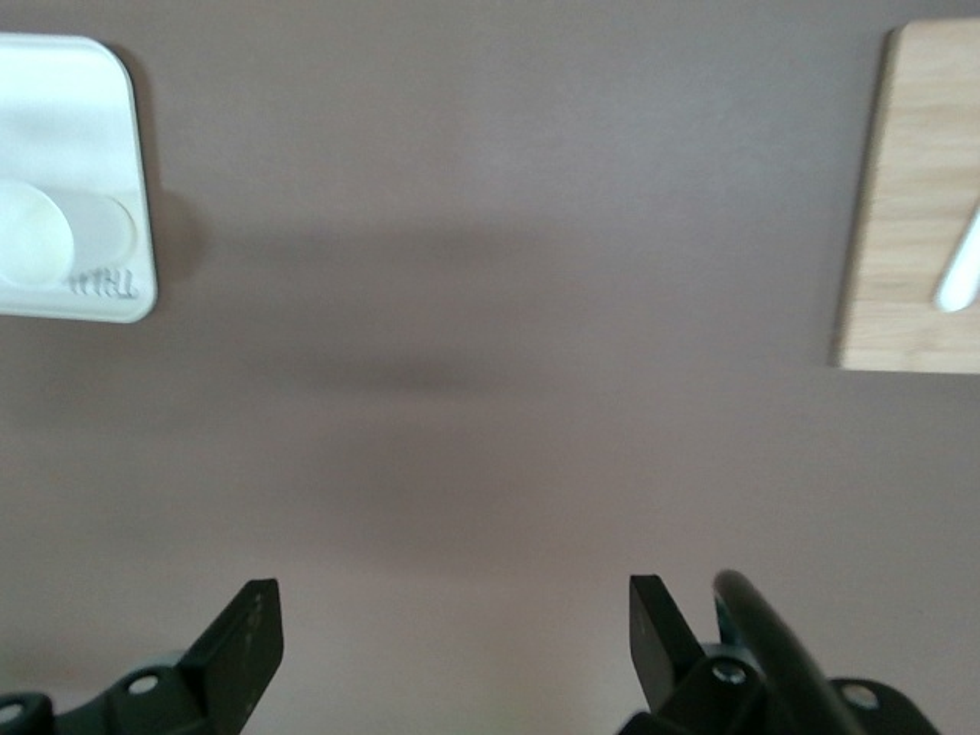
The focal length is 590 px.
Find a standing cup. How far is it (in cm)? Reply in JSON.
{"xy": [31, 230], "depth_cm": 42.9}
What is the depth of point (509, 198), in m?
0.459
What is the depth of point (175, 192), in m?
0.484
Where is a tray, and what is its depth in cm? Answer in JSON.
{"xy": [109, 299], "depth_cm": 51.3}
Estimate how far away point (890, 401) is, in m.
0.474
